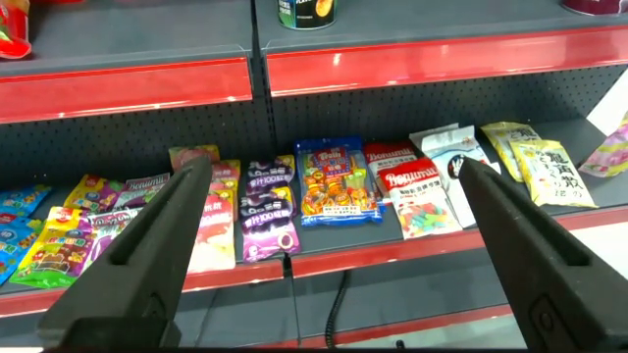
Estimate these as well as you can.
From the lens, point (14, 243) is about 62.6 cm away.
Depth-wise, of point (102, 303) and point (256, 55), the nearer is point (102, 303).
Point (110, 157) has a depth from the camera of 72.3 cm.
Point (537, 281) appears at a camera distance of 8.7 cm.
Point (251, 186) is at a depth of 71.2 cm.
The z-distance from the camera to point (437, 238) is 65.1 cm.
